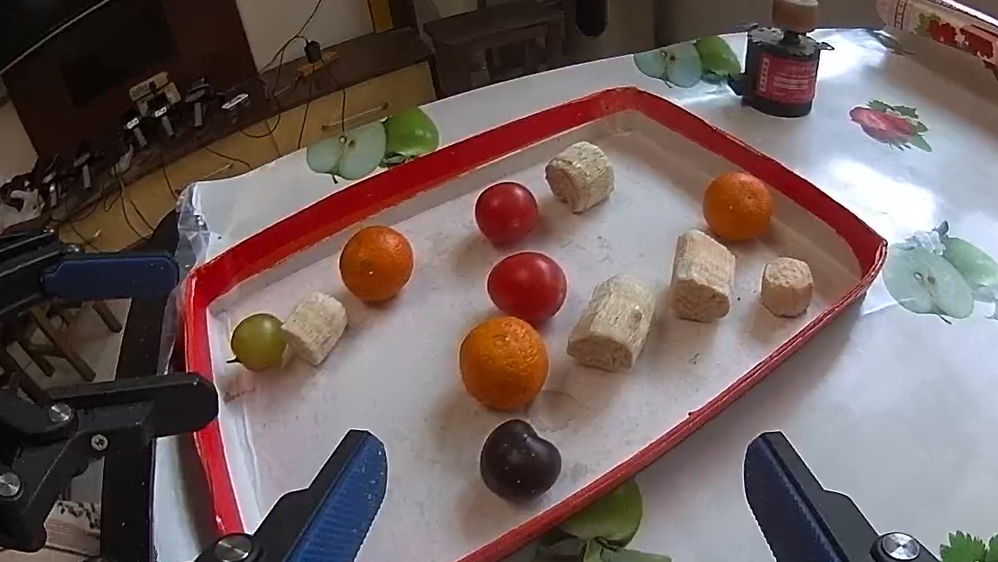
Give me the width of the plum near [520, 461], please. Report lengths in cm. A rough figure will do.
3
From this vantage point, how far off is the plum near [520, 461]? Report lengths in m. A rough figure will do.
0.17
